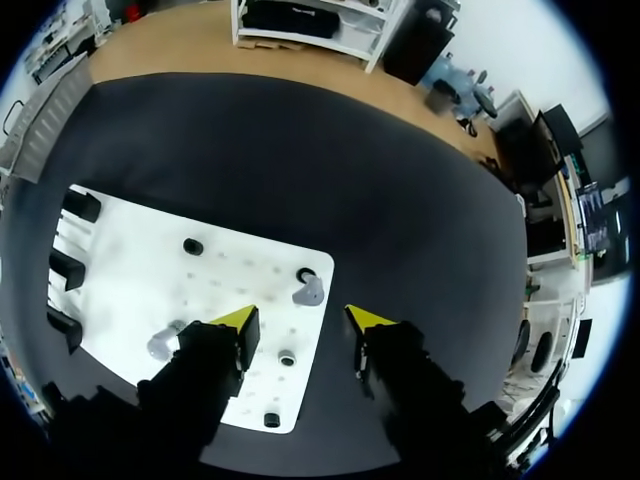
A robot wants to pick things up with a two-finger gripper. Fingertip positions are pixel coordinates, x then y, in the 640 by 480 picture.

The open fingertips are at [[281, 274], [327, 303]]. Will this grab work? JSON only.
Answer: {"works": true}

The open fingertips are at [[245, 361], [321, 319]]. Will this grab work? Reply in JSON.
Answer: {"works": false, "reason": "slips"}

